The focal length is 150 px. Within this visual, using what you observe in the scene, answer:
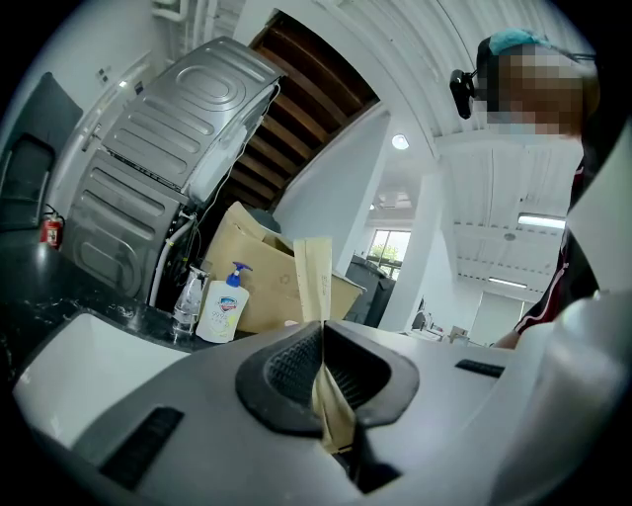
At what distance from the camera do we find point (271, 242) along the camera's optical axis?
89.5 cm

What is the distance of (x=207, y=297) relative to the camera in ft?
0.903

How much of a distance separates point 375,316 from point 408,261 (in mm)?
645

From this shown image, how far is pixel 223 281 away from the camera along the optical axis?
1.001 feet

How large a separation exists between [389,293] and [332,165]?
1.516m

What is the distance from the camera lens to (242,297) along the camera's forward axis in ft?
1.041

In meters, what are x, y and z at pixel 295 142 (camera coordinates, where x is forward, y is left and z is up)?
(1.465, 0.240, 1.210)

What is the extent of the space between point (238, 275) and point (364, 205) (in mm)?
840

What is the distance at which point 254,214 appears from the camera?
1.188m

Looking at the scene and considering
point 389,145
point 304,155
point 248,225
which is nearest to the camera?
point 248,225

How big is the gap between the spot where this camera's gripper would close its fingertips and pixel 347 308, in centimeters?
53.0

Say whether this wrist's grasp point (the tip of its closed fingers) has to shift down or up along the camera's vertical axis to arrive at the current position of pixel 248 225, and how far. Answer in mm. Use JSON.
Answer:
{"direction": "up", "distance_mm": 187}

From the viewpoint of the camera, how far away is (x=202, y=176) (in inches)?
19.39

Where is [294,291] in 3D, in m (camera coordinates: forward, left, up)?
(0.440, 0.068, -0.126)

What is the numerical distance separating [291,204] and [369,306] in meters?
1.490

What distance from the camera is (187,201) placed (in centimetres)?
44.5

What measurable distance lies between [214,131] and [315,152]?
52.44 inches

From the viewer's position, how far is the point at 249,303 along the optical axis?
15.03 inches

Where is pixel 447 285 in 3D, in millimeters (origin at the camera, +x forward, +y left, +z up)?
(4360, -4796, -1300)

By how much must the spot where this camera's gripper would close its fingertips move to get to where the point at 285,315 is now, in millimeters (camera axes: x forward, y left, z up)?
(338, 107, -158)

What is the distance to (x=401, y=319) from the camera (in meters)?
1.156

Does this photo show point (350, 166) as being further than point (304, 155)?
No

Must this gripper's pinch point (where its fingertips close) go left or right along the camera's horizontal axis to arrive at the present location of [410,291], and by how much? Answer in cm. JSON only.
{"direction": "right", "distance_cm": 84.0}

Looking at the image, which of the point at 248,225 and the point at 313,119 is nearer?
the point at 248,225

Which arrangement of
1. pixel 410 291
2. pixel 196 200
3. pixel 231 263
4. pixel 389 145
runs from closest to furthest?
pixel 231 263 < pixel 196 200 < pixel 389 145 < pixel 410 291

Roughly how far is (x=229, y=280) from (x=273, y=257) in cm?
12.4

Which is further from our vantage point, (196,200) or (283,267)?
(196,200)
